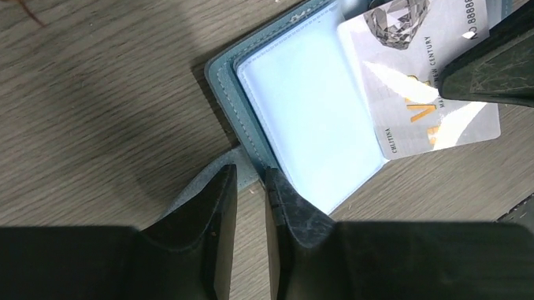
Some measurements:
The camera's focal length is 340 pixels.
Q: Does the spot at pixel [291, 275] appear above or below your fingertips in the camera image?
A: below
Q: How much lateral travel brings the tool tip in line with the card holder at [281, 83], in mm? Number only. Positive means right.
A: 14
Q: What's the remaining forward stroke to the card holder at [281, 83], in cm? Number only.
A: 2.1
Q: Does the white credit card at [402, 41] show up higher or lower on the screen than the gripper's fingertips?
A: higher
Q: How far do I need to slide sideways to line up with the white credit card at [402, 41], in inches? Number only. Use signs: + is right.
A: 2.5
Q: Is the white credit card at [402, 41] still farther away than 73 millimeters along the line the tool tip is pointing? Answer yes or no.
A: no
